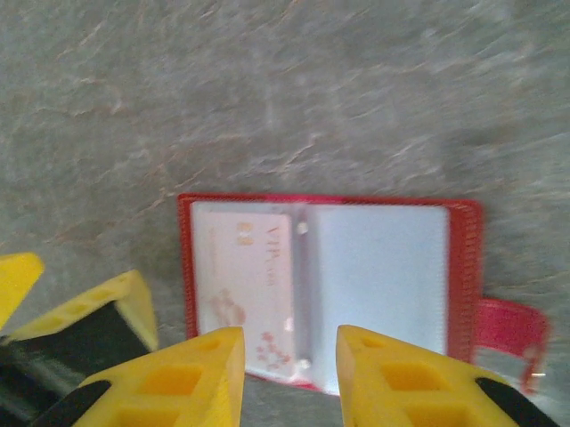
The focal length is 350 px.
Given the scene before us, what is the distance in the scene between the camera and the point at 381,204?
0.157 m

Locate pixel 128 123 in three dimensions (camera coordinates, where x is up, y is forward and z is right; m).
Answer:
(0.057, 0.224, -0.104)

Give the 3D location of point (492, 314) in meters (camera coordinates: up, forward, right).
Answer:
(-0.043, 0.142, 0.084)

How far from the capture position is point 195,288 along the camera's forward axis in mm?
212

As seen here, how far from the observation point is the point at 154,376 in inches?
2.73

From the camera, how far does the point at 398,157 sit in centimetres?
15.2

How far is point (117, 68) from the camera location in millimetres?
223

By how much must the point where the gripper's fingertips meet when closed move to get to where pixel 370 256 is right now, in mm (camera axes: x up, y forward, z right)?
(14, 66, 37)

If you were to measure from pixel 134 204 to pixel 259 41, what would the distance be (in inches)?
5.26

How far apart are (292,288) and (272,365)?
1.84 inches

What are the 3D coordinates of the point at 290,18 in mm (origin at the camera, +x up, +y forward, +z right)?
(92, 165, 1)

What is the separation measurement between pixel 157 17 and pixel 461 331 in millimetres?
230

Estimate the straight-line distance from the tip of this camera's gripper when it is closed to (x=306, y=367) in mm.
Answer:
99

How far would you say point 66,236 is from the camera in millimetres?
273

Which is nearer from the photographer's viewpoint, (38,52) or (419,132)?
(419,132)

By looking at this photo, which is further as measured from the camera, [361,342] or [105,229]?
[105,229]

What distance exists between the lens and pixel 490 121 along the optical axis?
13.4cm

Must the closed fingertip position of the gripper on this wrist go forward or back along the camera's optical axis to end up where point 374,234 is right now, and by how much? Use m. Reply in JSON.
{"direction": "forward", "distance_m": 0.064}

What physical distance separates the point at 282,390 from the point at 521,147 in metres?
0.170

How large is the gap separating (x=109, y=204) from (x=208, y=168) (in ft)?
0.306

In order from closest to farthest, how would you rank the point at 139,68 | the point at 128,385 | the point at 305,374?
the point at 128,385 → the point at 305,374 → the point at 139,68

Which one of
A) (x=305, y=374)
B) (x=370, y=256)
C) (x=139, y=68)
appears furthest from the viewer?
(x=139, y=68)

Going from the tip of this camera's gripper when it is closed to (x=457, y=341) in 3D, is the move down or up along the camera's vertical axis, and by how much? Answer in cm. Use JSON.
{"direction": "down", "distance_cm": 2.1}

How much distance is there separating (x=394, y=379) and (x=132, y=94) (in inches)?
8.67

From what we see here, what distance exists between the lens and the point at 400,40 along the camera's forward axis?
145 mm

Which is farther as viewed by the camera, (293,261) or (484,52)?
(293,261)

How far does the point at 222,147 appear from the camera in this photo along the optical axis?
0.634 ft
